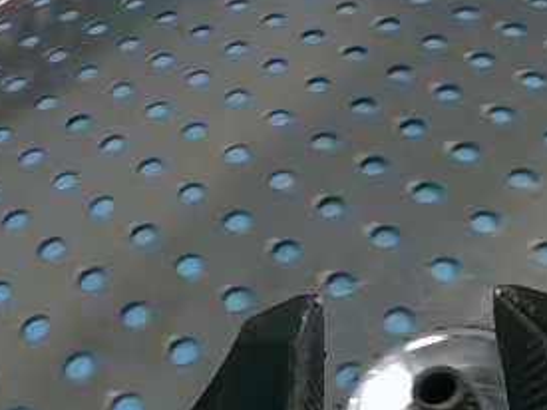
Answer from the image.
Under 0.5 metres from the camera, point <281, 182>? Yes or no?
yes
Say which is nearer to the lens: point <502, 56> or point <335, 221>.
point <335, 221>
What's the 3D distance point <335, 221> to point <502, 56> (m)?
0.092 metres
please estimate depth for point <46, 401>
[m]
0.214 metres
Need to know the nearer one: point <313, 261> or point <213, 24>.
point <313, 261>
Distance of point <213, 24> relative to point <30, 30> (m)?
0.079 metres
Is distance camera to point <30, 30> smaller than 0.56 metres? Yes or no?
yes
